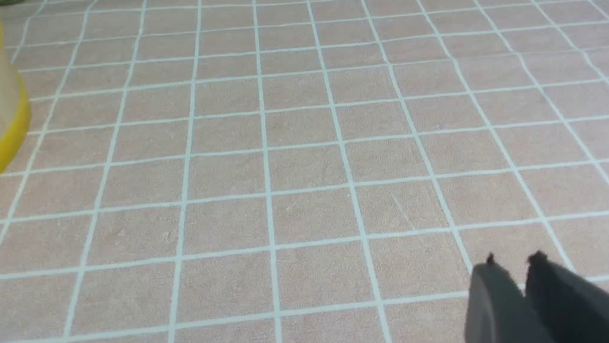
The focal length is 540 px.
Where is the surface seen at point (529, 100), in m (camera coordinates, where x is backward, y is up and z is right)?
(-0.363, 0.047, 0.149)

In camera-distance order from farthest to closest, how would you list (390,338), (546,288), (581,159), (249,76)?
1. (249,76)
2. (581,159)
3. (390,338)
4. (546,288)

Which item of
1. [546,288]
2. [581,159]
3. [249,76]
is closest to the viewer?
[546,288]

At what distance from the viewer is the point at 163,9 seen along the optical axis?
48.1 cm

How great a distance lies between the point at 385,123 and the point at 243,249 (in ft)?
0.44

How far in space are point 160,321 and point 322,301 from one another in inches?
3.05

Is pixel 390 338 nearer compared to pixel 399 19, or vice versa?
pixel 390 338

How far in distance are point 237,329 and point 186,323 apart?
0.082 ft

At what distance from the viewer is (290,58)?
41.5 centimetres

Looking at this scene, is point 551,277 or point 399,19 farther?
point 399,19

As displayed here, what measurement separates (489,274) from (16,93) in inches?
13.45

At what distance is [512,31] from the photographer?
1.401ft

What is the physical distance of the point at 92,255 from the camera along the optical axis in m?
0.28

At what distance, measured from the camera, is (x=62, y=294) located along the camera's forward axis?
267 mm

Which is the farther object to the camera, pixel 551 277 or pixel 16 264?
pixel 16 264

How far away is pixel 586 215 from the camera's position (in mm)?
290

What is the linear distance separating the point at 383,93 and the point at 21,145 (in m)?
0.24

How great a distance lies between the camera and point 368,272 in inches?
10.62

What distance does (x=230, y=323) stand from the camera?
25.2cm

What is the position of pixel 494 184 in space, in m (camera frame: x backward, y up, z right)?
(-0.310, -0.007, 0.108)

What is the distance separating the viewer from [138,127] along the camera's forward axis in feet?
1.18

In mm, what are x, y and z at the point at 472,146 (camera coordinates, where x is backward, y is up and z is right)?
(-334, 15, 103)

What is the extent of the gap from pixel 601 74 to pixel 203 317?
1.034 feet
